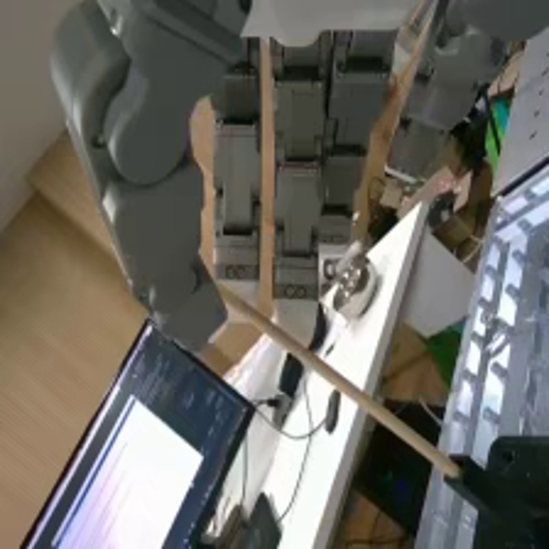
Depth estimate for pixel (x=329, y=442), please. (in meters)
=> 0.562 meters
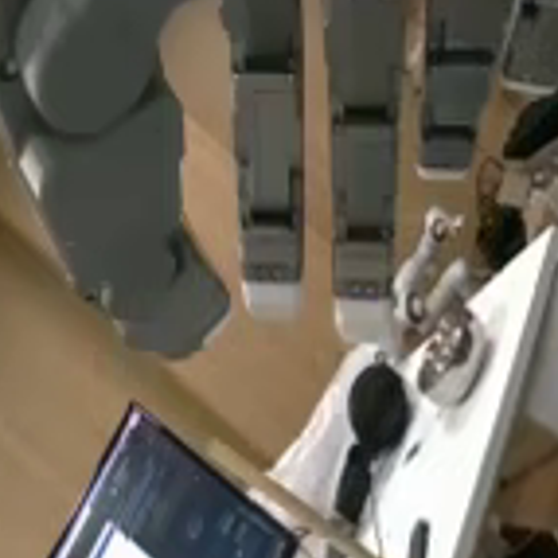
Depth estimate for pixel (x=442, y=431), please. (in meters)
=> 0.713 meters
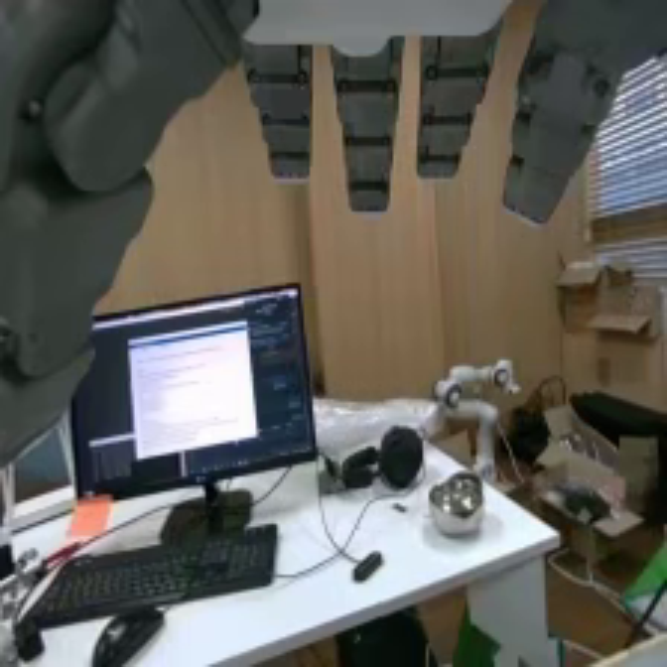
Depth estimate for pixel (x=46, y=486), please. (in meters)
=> 2.040 meters
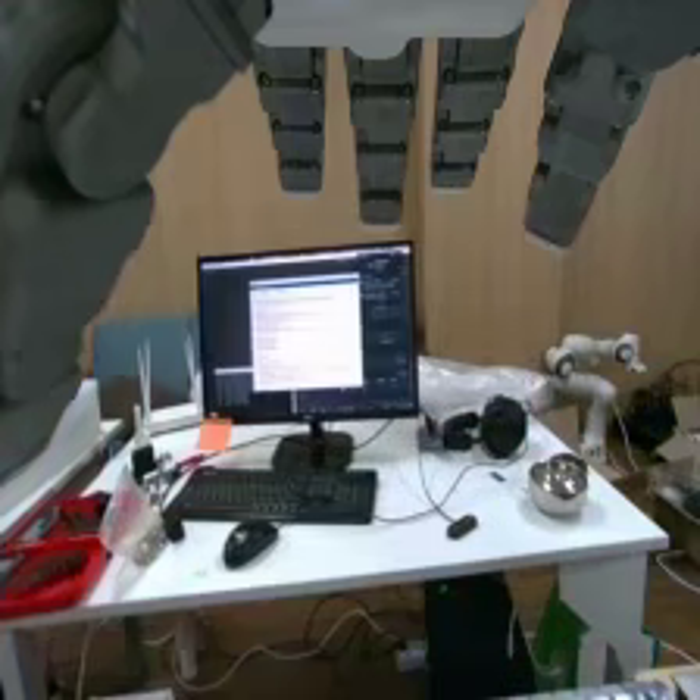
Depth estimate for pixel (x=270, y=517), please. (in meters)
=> 0.869 meters
